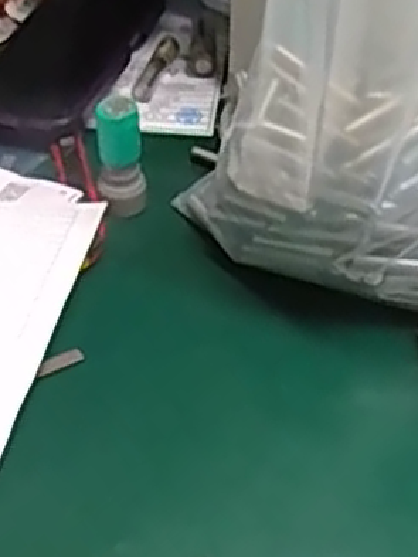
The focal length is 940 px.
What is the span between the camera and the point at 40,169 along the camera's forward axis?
53.6 centimetres

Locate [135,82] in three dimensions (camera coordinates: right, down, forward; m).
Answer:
(-0.045, -0.119, 0.586)

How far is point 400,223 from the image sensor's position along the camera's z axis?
388 mm

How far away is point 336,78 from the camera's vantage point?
1.141 feet

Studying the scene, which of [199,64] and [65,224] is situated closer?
[65,224]

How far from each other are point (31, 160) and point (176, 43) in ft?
0.46

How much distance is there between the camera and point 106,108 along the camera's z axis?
46.4 centimetres

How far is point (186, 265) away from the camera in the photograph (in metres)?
0.48

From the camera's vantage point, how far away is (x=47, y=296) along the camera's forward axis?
17.16 inches

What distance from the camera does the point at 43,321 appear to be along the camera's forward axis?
425 mm

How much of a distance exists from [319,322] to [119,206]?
0.396ft

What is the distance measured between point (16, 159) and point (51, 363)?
0.17 metres

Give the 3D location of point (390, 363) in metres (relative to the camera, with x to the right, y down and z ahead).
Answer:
(0.083, 0.039, 0.435)

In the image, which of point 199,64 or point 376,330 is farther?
point 199,64

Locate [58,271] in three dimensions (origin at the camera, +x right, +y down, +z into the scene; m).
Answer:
(-0.072, -0.003, 0.447)

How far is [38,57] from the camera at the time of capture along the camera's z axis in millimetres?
704

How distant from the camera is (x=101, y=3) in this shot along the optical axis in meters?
0.70

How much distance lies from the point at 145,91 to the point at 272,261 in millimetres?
192

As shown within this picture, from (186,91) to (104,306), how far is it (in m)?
0.20

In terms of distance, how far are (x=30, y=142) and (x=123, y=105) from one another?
92 mm
